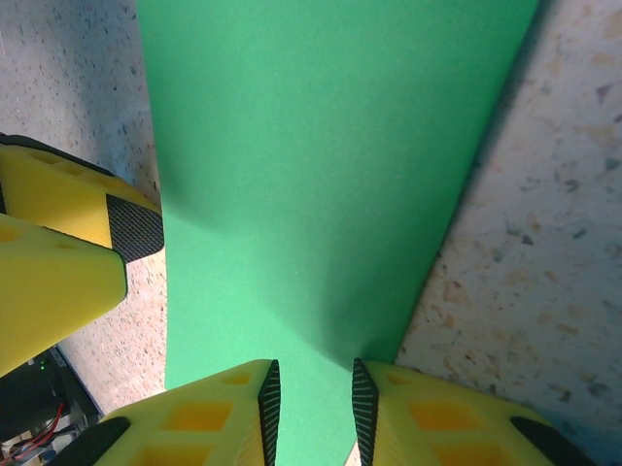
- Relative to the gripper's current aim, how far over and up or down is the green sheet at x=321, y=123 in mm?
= right 0 and up 58
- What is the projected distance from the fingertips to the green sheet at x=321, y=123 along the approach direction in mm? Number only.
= 16
